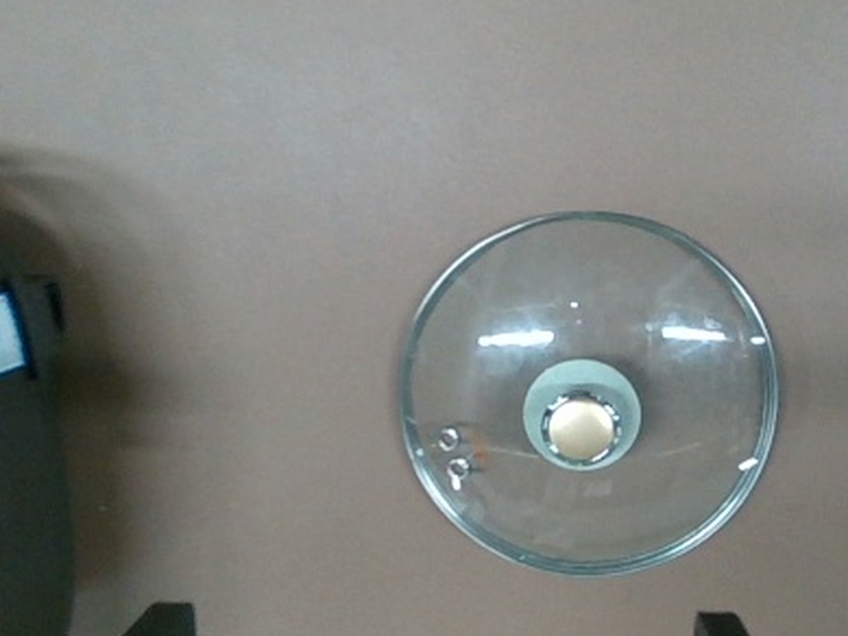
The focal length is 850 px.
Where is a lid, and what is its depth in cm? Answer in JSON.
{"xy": [591, 373], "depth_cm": 50.4}
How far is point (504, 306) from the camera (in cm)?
53.8
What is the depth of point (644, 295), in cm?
52.7
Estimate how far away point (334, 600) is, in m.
0.59
